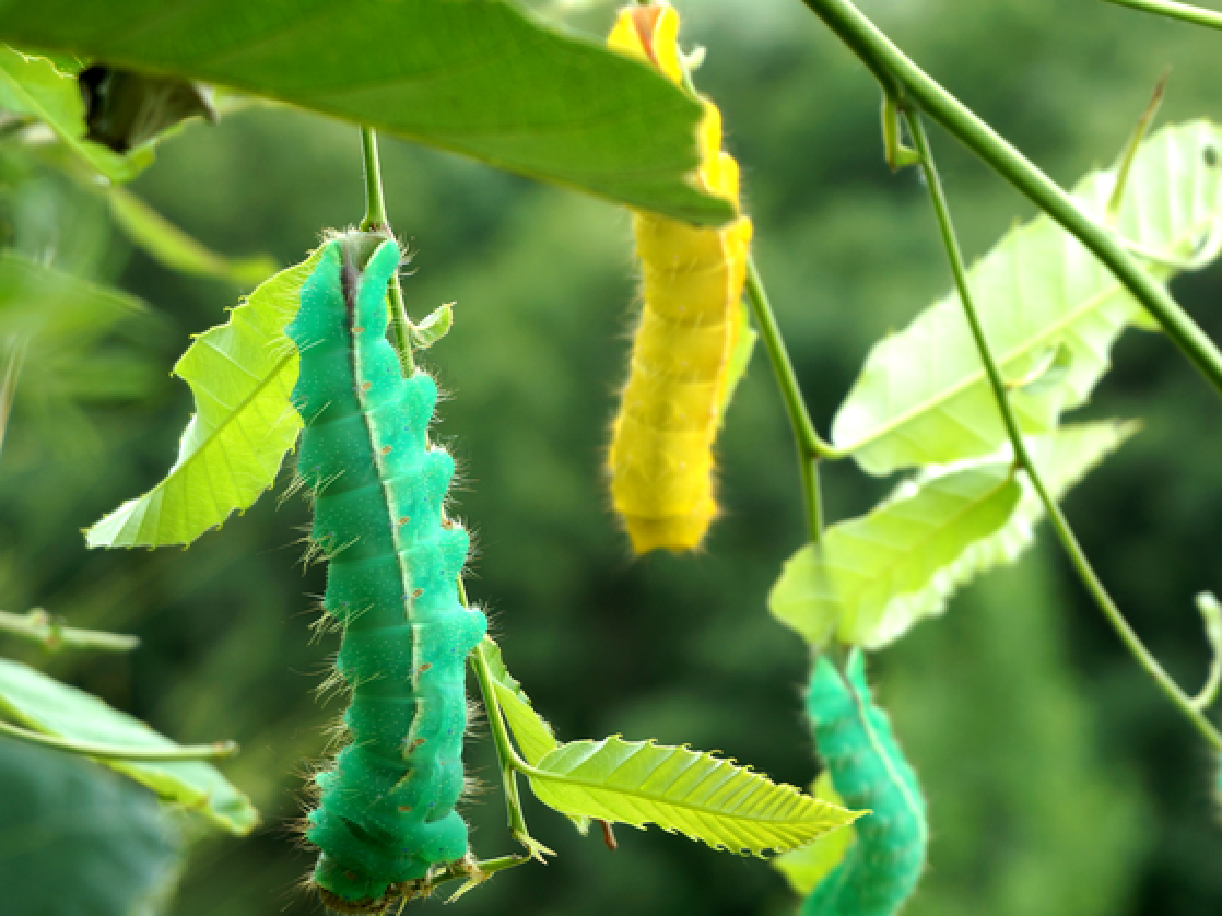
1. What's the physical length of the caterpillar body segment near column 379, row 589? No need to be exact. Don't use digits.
seven centimetres
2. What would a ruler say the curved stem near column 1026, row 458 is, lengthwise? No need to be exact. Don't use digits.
nine centimetres
